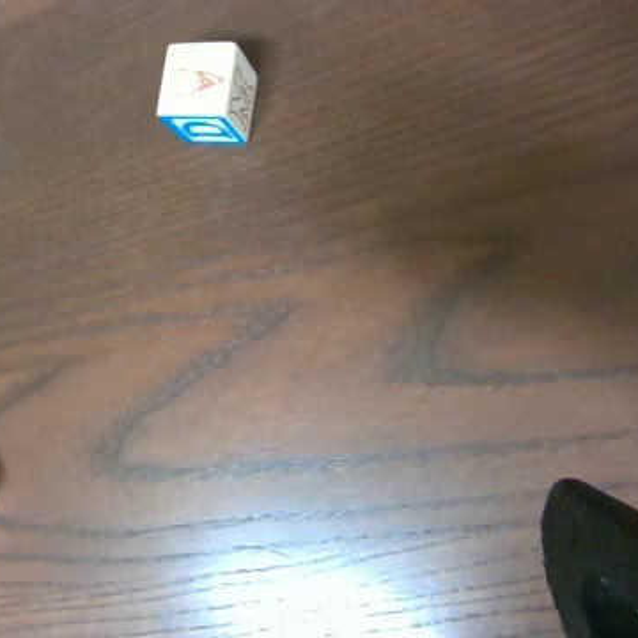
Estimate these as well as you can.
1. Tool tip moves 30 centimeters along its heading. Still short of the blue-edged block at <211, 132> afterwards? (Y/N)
N.
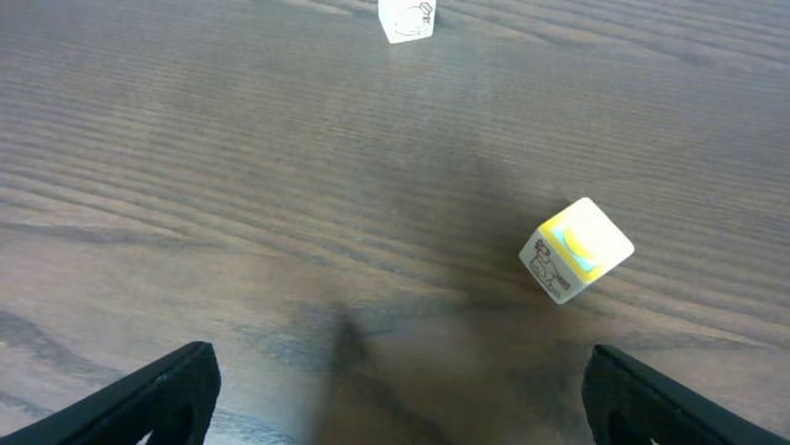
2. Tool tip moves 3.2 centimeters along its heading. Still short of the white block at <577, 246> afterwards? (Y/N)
Y.
